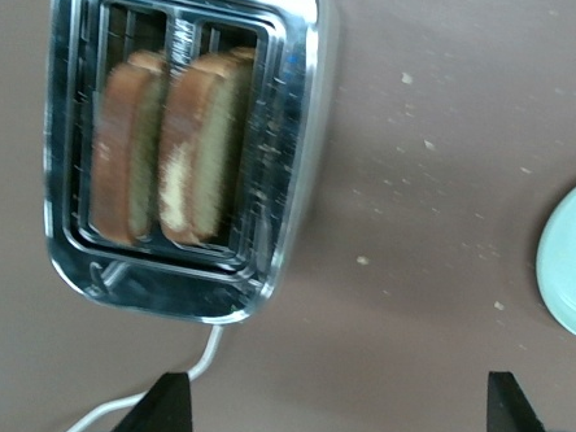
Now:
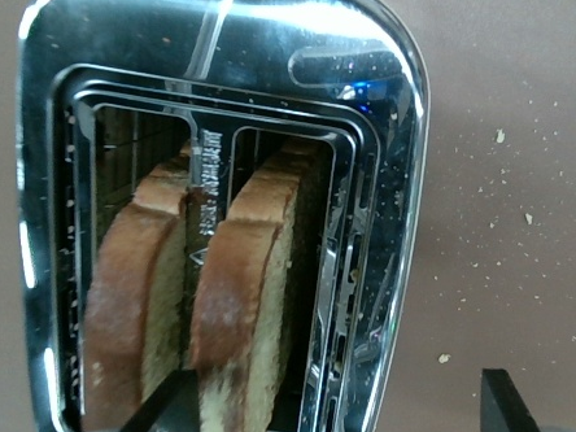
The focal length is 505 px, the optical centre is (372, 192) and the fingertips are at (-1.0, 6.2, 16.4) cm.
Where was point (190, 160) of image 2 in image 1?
[166, 43]
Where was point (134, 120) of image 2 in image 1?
[128, 21]
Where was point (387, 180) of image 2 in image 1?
[293, 58]
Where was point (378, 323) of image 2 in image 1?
[288, 159]
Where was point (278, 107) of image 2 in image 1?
[224, 7]
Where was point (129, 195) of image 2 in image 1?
[123, 61]
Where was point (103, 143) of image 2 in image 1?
[108, 30]
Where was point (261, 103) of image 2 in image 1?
[214, 4]
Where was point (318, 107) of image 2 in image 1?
[250, 8]
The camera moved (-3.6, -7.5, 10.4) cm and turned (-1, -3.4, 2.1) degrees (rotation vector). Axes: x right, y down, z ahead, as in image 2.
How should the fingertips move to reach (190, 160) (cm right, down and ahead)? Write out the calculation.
Match in image 1: (166, 43)
Lens distortion: small
With the camera's turn undone = (166, 43) rotated by (1, 3.4, -2.1) degrees = (194, 44)
Shift in y = 44 - 160 = -116 px
Pixels from centre = 44 - 192 = -148 px
Depth = (focal length * move down - pixels from centre * move ahead) / shift = (505 * (-7.5) - (-148) * 10.4) / (-116) = (-3787.5 - (-1539.2)) / (-116) = -2248.3 / (-116) = 19.4 cm
Right of the camera = (x - centre x) * depth / focal length = (190 - 372) * 19.4 / 505 = -7.0 cm
Down from the camera = (y - centre y) * depth / focal length = (160 - 192) * 19.4 / 505 = -1.2 cm
From the fingertips = (right, down, depth) - fingertips = (-7.0, -1.2, 19.4) - (-1.0, 6.2, 16.4) = (-6.0, -7.4, 3.0) cm
Would closing now pinch that exact spot? no
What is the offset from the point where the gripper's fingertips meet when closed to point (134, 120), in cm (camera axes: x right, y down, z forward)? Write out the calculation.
Match in image 1: (128, 21)
Lens distortion: small
With the camera's turn undone = (128, 21) rotated by (1, 3.4, -2.1) degrees = (157, 24)
Shift in y = 24 - 120 = -96 px
Pixels from centre = 24 - 192 = -168 px
Depth = (focal length * move down - pixels from centre * move ahead) / shift = (505 * (-7.5) - (-168) * 10.4) / (-96) = (-3787.5 - (-1747.2)) / (-96) = -2040.3 / (-96) = 21.3 cm
Right of the camera = (x - centre x) * depth / focal length = (134 - 372) * 21.3 / 505 = -10.0 cm
Down from the camera = (y - centre y) * depth / focal length = (120 - 192) * 21.3 / 505 = -3.0 cm
From the fingertips = (right, down, depth) - fingertips = (-10.0, -3.0, 21.3) - (-1.0, 6.2, 16.4) = (-9.0, -9.2, 4.9) cm
Would closing now pinch that exact spot? no
